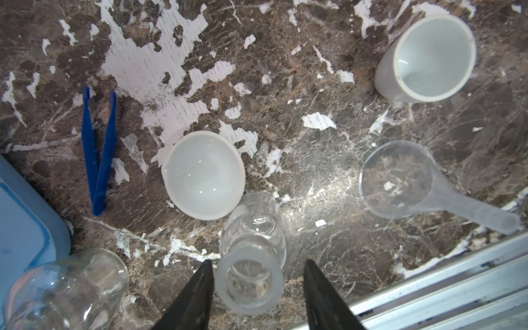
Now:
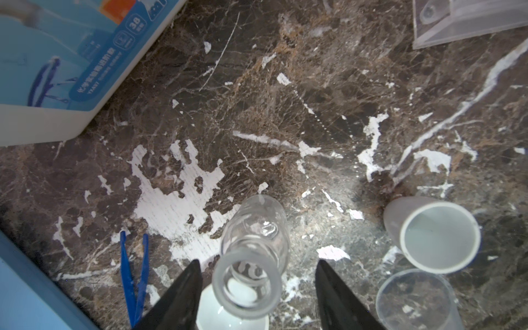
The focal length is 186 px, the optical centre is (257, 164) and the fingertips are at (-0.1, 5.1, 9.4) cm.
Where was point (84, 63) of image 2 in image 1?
out of view
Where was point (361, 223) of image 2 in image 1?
[351, 87]
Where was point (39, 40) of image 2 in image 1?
out of view
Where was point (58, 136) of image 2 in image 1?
out of view
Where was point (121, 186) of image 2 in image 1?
[87, 35]
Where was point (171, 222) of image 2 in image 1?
[144, 81]
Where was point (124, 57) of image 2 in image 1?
out of view
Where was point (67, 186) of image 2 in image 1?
[21, 32]
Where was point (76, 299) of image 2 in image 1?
[28, 175]
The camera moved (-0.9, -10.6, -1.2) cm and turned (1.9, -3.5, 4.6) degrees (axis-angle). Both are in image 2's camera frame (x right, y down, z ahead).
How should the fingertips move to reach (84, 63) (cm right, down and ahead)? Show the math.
Match in image 1: out of view, so can't triangulate
Estimated depth ≈ 12.0 cm
Right of the camera ≈ -11.2 cm
Down from the camera ≈ -6.2 cm
From the fingertips = (right, down, depth) - fingertips = (-11.2, -6.2, 12.0) - (-0.1, 5.1, 9.4) = (-11.1, -11.3, 2.6) cm
Between the fingers? no
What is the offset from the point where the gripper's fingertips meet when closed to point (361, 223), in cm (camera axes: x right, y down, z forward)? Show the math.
Match in image 1: (351, 87)
Lens distortion: small
Without the rotation = (351, 87) rotated by (-1.9, 3.5, -4.6) degrees = (358, 84)
Disparity in y = 84 - 223 = -139 px
Pixels from centre = 84 - 164 = -80 px
Depth = (focal length * move down - pixels from centre * move ahead) / disparity = (186 * (-10.6) - (-80) * (-1.2)) / (-139) = (-1971.6 - 96) / (-139) = -2067.6 / (-139) = 14.9 cm
Right of the camera ≈ 8.4 cm
Down from the camera ≈ 4.4 cm
From the fingertips = (right, down, depth) - fingertips = (8.4, 4.4, 14.9) - (-0.1, 5.1, 9.4) = (8.5, -0.7, 5.5) cm
Between the fingers? no
